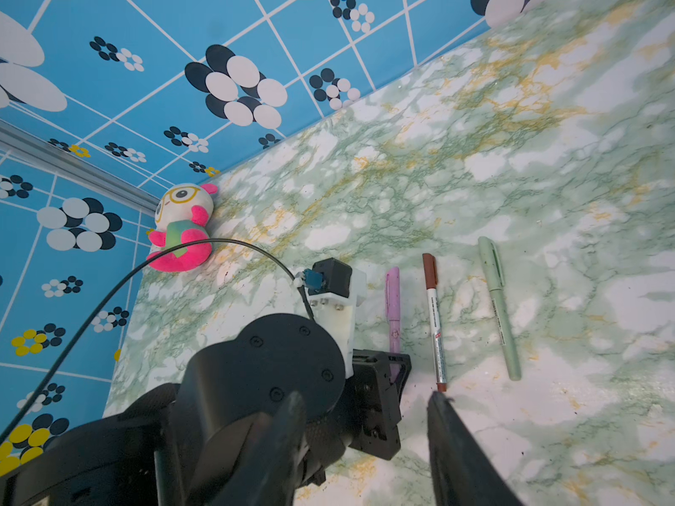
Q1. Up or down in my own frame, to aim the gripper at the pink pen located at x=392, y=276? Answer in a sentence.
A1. Shift down.

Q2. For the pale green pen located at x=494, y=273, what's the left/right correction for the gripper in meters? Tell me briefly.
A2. Estimate: 0.137 m right.

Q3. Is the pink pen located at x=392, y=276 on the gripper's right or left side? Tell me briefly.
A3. Easy: right.

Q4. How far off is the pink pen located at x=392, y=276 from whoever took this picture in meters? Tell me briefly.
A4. 0.347 m or so.

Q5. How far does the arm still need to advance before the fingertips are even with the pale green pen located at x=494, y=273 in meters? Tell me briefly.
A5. Roughly 0.187 m ahead of the tips.

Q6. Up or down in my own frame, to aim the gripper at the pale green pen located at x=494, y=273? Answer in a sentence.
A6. The gripper should go down.

